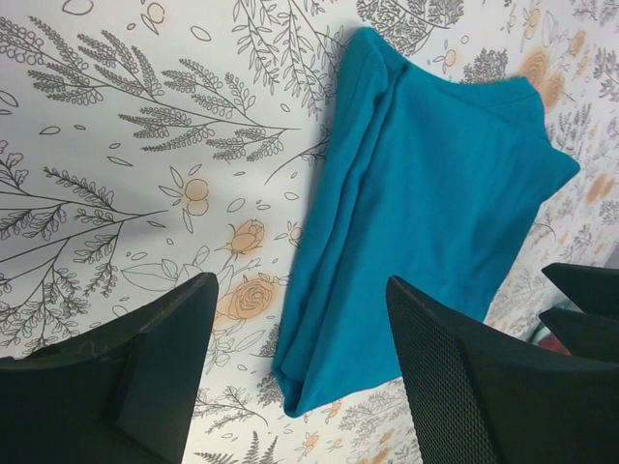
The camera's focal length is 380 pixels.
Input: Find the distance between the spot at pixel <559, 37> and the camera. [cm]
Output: Roughly 26.9 centimeters.
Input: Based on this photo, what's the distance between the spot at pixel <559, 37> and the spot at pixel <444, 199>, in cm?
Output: I'd say 15.4 centimeters.
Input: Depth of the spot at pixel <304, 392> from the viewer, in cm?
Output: The spot at pixel <304, 392> sits about 22.4 centimeters away.
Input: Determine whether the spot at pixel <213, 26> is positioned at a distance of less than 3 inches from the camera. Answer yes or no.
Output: no
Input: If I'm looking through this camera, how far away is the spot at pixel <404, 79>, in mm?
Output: Around 176 millimeters.
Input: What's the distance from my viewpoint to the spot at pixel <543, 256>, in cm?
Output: It's roughly 44.5 centimeters from the lens.
